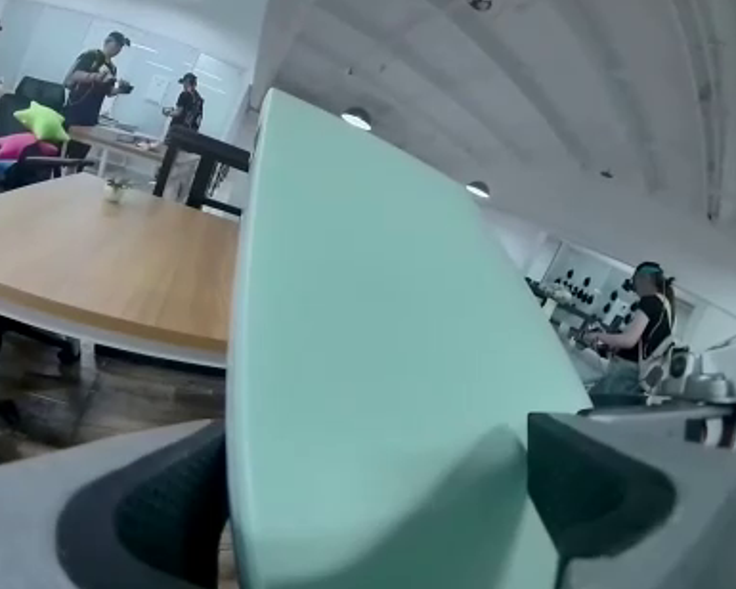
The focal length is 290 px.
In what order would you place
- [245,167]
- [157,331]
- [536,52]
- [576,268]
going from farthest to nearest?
[576,268]
[536,52]
[245,167]
[157,331]

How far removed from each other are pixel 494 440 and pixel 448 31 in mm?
4489

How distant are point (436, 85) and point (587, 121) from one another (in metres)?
2.499

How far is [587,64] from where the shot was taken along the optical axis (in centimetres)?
219.8

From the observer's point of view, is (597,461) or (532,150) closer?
(597,461)

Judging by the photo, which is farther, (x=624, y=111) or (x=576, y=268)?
(x=576, y=268)

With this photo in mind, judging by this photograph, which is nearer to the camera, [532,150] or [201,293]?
[201,293]

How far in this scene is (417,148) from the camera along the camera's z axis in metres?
6.664

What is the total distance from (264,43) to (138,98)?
9.015 feet

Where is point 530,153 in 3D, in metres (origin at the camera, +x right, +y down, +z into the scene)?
(3.316, -2.874, 5.030)

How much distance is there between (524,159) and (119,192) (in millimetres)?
6864

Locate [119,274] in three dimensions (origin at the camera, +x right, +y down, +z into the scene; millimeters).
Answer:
(-421, -30, 407)

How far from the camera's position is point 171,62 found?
3316 mm

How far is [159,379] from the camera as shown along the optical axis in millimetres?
1109

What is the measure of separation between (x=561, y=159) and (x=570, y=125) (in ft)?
4.251

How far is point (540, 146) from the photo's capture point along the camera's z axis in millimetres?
4599

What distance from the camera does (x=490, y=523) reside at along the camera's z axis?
7.2cm

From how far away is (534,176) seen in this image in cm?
546.7

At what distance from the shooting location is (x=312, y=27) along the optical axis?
3.451 m

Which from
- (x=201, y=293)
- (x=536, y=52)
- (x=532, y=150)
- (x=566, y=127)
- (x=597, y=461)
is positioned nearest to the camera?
(x=597, y=461)

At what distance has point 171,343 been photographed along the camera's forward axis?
38.1 centimetres

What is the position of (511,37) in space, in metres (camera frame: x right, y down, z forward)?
(1.673, -3.048, 2.465)

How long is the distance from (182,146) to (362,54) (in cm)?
453.1
